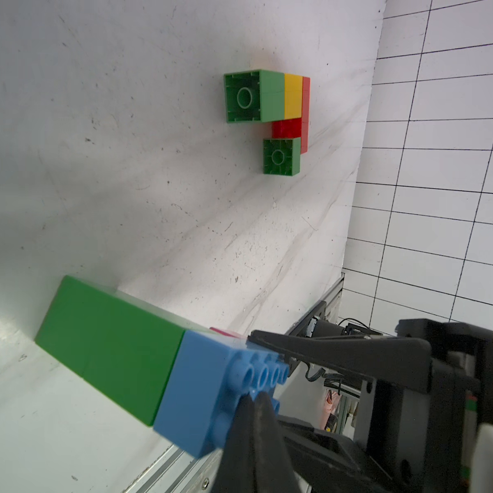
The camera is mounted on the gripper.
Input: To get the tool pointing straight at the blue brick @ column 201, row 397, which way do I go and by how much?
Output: Move 0.013 m to the left and 0.009 m up.
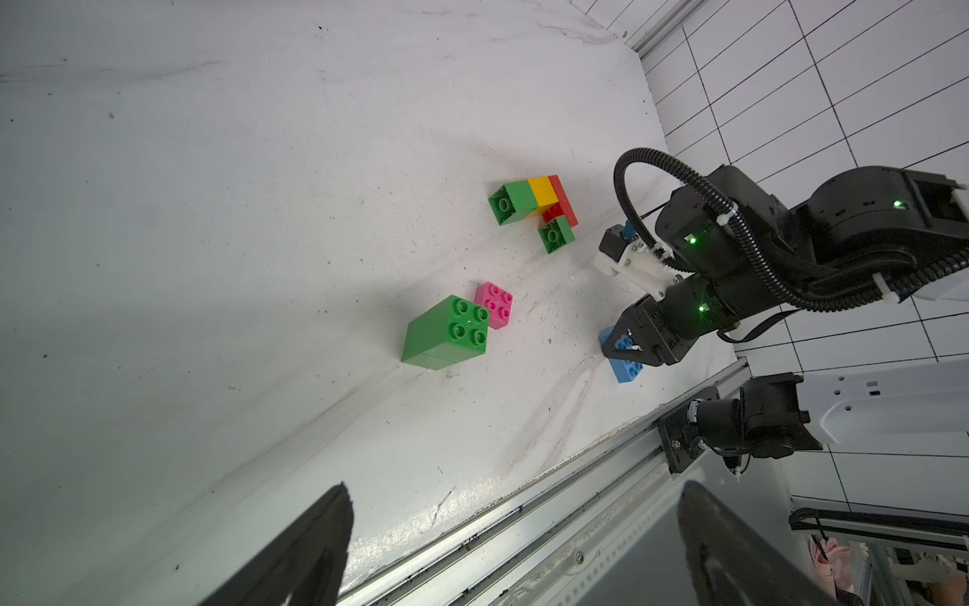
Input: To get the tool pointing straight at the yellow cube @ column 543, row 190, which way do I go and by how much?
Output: Move 0.049 m to the right and 0.021 m up.
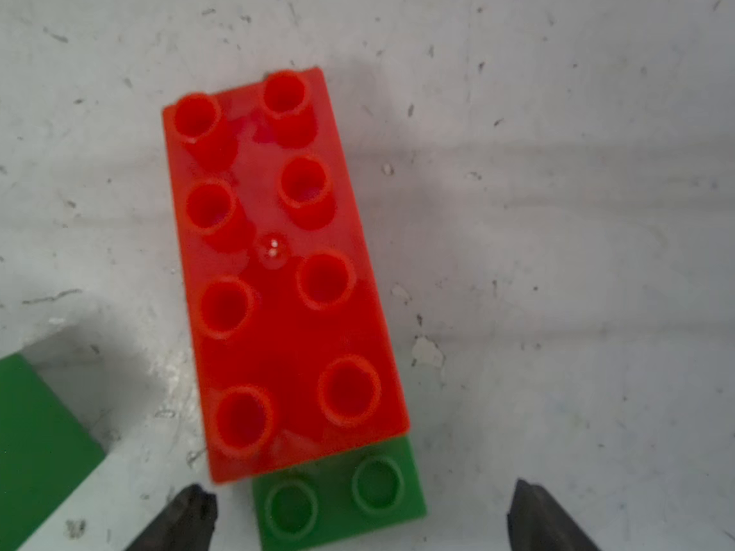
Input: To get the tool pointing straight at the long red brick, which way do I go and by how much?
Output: Move 0.014 m to the left and 0.054 m up.
